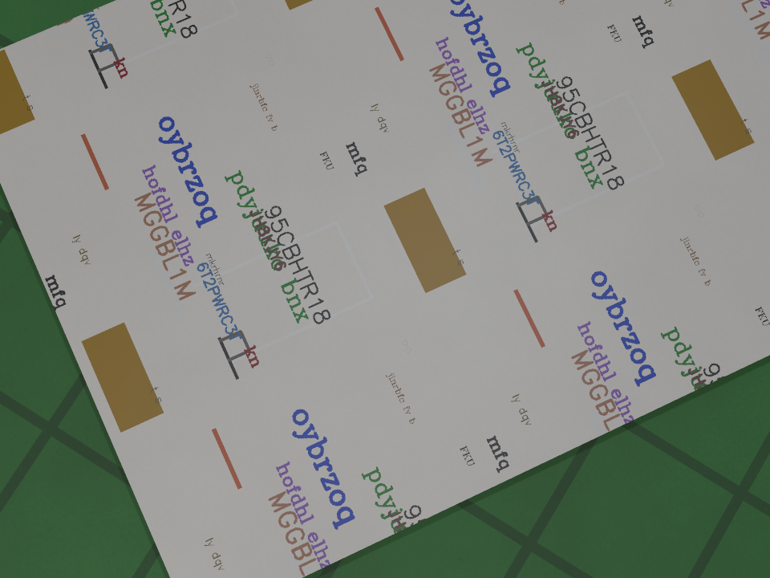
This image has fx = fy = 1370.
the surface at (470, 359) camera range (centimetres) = 35.4
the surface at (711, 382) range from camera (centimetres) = 35.4
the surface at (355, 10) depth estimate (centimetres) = 37.1
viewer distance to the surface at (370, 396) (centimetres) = 35.1
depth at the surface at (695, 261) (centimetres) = 36.0
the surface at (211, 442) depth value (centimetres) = 34.8
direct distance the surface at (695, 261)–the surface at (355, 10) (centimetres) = 11.3
